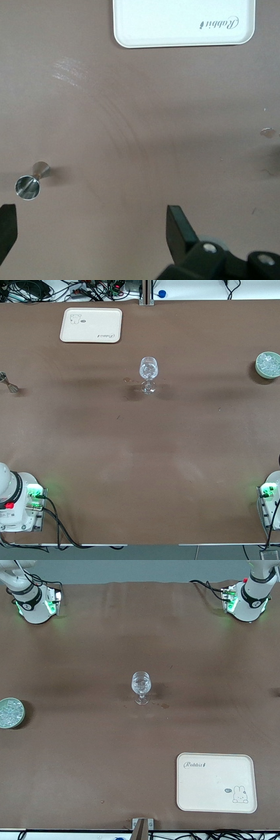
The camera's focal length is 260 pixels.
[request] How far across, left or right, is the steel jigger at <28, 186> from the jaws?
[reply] Left: 0.142 metres.
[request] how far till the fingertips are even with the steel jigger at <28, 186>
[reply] 0.323 metres.
